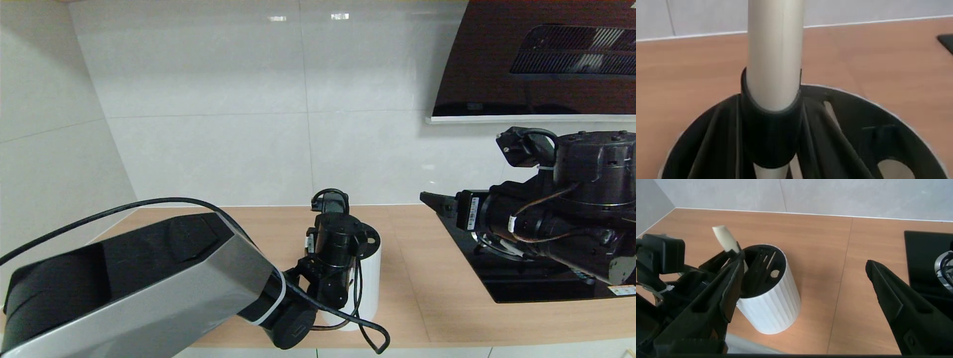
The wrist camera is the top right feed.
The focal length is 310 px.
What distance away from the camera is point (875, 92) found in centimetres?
52.8

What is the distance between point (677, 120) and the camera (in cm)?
42.1

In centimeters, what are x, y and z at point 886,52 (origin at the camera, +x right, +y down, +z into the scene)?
(17.0, -6.7, 62.8)

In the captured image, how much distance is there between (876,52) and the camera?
2.050 feet

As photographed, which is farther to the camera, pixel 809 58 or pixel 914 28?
pixel 914 28

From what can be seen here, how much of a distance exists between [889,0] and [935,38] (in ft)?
0.395

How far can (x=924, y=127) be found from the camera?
47.3 centimetres

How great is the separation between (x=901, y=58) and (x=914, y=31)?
120mm

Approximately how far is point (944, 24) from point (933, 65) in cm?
17.9

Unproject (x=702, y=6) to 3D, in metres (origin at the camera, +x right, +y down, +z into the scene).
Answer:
(-0.179, -0.160, 0.600)

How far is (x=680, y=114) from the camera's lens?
43.2 centimetres

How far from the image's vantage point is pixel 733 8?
2.026 feet

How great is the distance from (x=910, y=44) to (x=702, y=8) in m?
0.413

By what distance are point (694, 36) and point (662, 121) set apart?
0.774 ft

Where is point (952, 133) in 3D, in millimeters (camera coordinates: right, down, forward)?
(222, 64, 471)

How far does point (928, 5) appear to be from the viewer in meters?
0.724

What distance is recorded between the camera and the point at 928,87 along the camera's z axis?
1.807ft

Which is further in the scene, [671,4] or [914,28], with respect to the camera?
[914,28]

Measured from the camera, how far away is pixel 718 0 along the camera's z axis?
0.601 m

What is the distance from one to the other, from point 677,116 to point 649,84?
97 mm
